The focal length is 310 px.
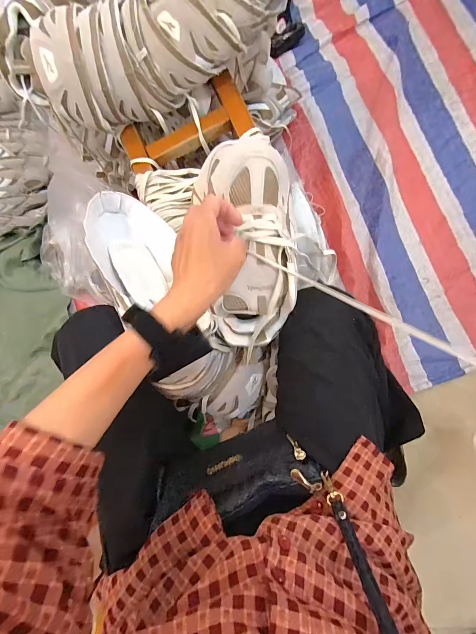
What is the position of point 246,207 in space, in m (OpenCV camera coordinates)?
(0.010, -0.131, 0.370)

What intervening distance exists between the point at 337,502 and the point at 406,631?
12.5 cm

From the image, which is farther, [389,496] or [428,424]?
[428,424]

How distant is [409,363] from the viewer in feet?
2.323

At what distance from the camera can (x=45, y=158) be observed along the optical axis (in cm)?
88.6

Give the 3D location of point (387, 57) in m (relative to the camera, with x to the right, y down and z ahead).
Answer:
(0.383, -0.666, 0.794)

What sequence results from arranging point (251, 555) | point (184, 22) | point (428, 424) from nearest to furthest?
1. point (251, 555)
2. point (184, 22)
3. point (428, 424)

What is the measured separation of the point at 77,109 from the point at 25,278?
590 millimetres

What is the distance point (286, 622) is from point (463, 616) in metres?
0.733

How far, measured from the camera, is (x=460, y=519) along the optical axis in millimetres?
671

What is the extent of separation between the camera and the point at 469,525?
0.665 meters

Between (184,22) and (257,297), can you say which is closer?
(257,297)

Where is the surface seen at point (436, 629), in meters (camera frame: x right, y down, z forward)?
(0.415, 0.653, 0.646)

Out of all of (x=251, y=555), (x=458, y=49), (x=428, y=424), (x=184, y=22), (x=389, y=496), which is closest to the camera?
(x=251, y=555)

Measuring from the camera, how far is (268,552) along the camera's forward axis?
0.893ft

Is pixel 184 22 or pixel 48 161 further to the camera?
pixel 48 161

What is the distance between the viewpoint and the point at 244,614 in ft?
0.736

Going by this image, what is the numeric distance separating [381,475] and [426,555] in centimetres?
53.4

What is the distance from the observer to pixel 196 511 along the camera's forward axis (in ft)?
1.026

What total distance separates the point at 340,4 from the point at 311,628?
1270mm

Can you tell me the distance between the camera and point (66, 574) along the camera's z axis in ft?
0.689

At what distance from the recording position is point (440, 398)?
697 mm

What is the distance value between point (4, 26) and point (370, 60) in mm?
807
